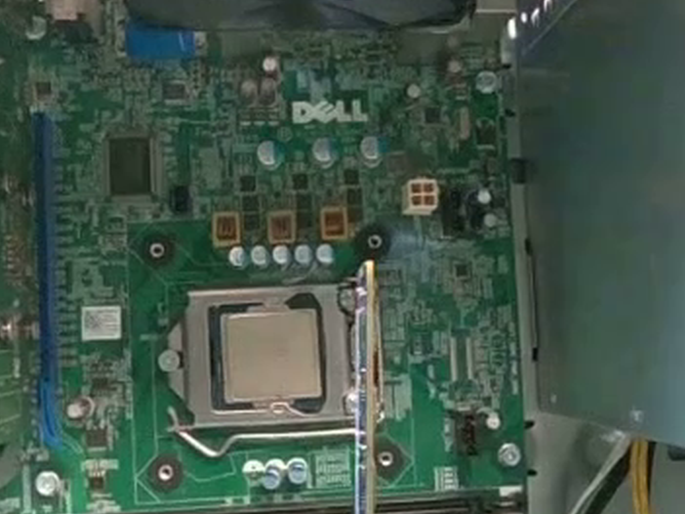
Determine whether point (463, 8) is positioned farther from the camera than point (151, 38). No
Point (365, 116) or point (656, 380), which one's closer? point (656, 380)
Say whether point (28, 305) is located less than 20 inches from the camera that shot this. Yes
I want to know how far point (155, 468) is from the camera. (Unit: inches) 10.0
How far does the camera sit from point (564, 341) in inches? 10.1
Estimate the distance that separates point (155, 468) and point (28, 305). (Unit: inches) 2.7
